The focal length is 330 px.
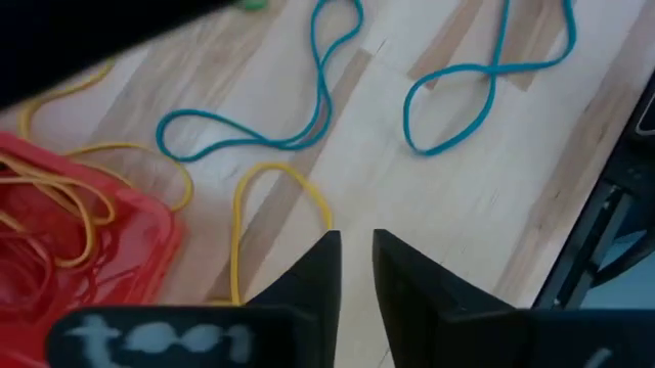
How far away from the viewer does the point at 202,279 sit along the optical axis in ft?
0.519

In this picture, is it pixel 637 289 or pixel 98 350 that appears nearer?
pixel 98 350

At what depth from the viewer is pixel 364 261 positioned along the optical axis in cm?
16.3

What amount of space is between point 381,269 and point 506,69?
141 millimetres

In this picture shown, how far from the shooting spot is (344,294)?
16.1 cm

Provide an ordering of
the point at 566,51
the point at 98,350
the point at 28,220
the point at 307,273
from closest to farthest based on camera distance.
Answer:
the point at 98,350 → the point at 307,273 → the point at 28,220 → the point at 566,51

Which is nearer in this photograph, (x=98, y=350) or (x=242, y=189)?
(x=98, y=350)

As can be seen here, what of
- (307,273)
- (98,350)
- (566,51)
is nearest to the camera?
(98,350)

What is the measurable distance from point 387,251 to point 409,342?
23mm

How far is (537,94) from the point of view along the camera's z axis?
0.174 metres

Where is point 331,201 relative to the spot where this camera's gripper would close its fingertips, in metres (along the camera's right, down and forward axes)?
(-0.009, -0.012, 0.055)

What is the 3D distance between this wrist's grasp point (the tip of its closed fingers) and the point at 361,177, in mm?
61

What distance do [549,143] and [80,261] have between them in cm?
23.8

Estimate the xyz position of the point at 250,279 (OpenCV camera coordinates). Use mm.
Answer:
(-38, 44, 159)

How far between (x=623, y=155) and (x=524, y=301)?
91mm

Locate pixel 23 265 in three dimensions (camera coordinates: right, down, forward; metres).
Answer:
(-0.143, 0.036, 0.153)

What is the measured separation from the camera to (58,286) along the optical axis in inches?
6.03

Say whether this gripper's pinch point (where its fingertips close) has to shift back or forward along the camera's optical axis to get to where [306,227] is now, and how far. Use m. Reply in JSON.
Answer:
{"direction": "forward", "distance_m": 0.053}

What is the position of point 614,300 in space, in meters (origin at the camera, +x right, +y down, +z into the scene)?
(0.143, 0.057, 0.165)

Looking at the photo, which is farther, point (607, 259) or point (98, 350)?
point (607, 259)

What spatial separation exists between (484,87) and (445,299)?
14.5 cm

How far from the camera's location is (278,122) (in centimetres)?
16.6

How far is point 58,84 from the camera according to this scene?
0.162 m

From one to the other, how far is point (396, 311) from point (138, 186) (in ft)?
0.455

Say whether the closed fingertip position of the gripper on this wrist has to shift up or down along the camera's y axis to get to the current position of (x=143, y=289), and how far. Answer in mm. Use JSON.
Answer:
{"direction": "down", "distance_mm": 28}

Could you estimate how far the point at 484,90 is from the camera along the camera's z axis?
0.173 metres

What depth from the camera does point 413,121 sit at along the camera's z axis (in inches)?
6.67
